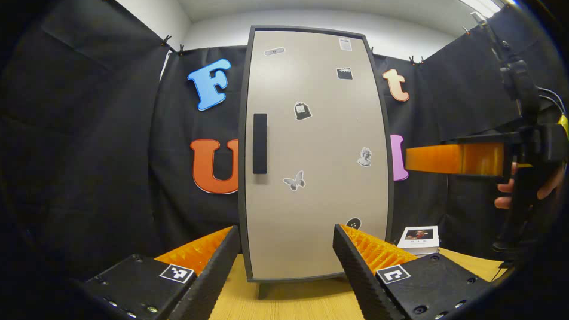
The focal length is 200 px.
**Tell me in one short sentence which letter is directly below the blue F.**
The orange-red U is below the blue F.

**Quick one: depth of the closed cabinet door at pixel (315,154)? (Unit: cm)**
42.1

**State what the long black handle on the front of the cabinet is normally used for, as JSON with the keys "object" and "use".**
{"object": "handle", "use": "pulling the door open or pushing it closed"}

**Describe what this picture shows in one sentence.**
A wide-angle view past black gripper jaws with orange pads shows a closed beige cabinet with stickers on its front, standing on a wooden surface before black fabric hung with colourful letters, while a hand at the right holds another black and orange gripper.

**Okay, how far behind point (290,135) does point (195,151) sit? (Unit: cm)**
40.5

